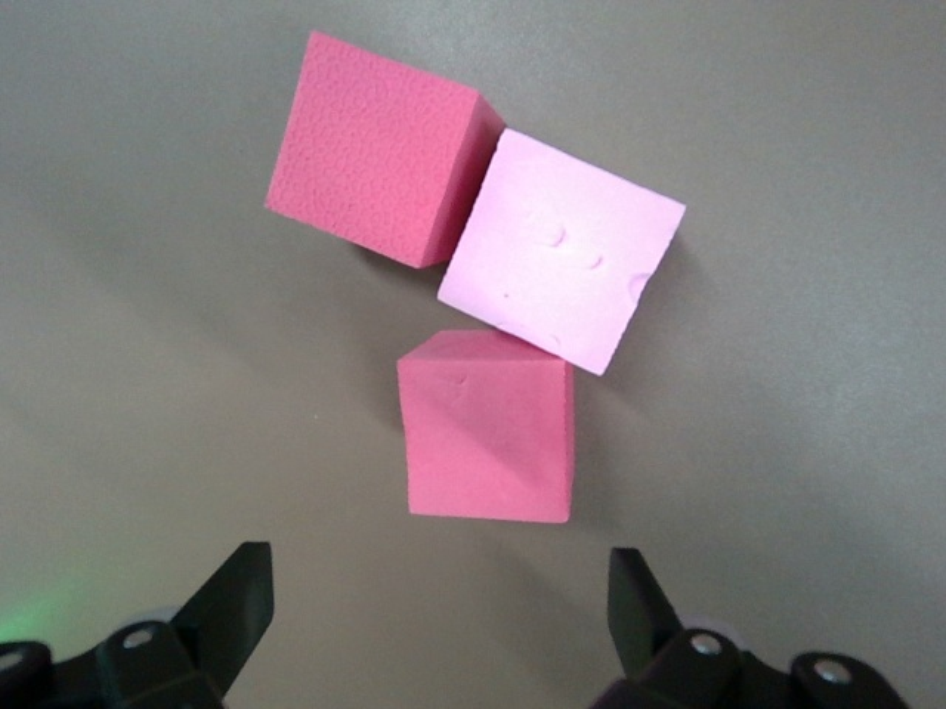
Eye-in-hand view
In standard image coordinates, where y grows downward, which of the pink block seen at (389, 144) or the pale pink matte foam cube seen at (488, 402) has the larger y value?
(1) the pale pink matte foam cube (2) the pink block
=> (1)
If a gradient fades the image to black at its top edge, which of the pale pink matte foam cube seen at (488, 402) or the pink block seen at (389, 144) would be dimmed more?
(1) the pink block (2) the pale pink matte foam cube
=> (1)
